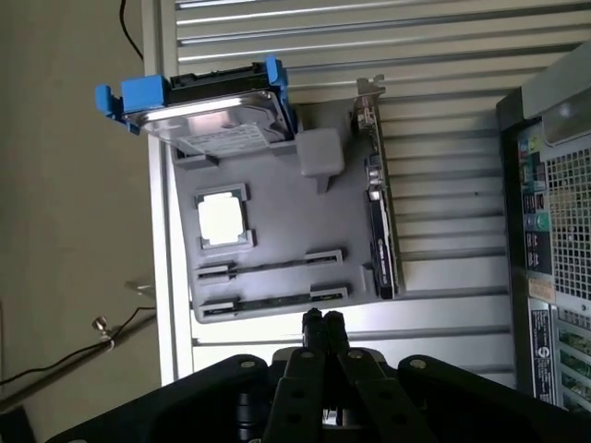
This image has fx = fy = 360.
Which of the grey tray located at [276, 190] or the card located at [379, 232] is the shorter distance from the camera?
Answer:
card
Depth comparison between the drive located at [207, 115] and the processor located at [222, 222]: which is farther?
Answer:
processor
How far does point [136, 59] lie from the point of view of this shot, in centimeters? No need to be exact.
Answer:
134
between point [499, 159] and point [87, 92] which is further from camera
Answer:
point [87, 92]
